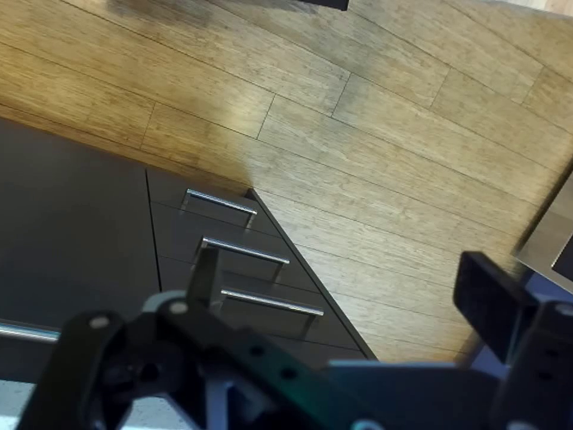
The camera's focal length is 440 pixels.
Q: Straight-line distance, the surface at (289,101) to the surface at (496,21)? Reply in plain English.
A: Close to 2.4 ft.
Q: camera to the surface at (79,294) distance pls
Reply in plain English.
A: The surface at (79,294) sits about 1.6 ft away.
Q: Say the depth of the surface at (289,101). Reply in plain English.
A: It's about 4.4 ft away.
